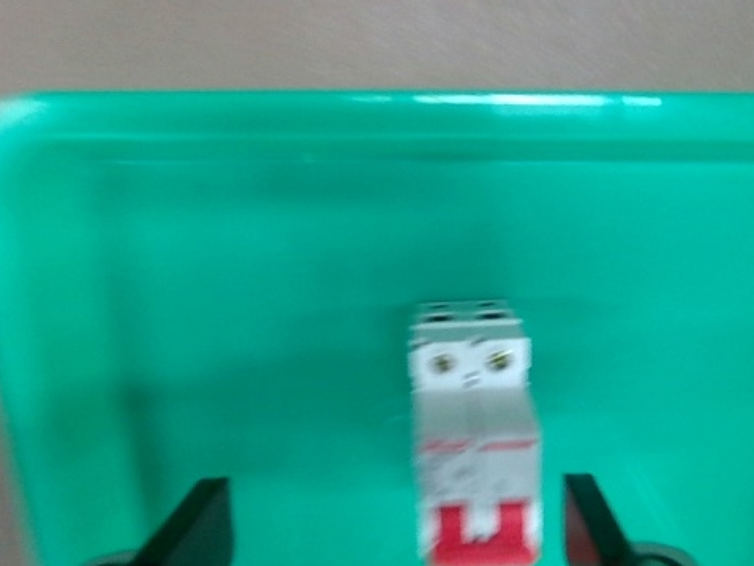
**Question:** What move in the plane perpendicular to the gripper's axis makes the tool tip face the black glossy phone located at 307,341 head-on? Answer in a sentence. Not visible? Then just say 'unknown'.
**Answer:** unknown

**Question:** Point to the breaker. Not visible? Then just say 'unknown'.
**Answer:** 473,432

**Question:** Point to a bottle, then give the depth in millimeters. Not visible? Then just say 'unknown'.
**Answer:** unknown

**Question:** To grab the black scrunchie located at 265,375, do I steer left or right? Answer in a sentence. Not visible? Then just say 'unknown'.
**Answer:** unknown

